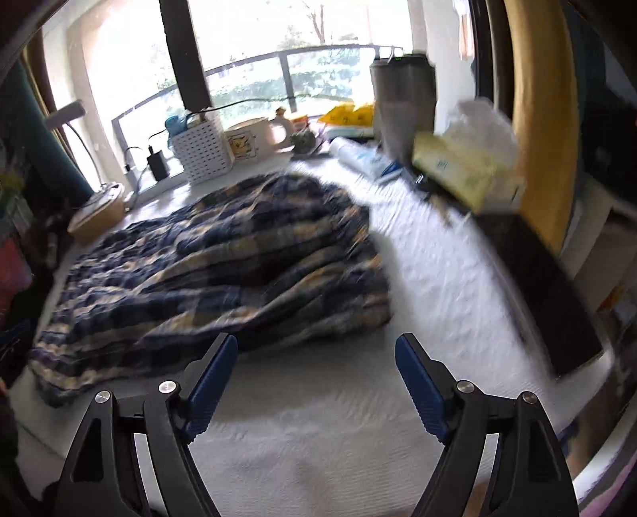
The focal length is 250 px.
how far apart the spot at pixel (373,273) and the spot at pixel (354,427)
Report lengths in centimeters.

9.5 centimeters.

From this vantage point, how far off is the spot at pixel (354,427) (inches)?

4.4 inches.

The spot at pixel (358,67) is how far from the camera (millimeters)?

1559 millimeters.

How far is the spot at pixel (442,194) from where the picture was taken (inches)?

9.6 inches.

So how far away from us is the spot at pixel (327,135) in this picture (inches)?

15.1 inches.

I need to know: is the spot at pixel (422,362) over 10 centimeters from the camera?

No.

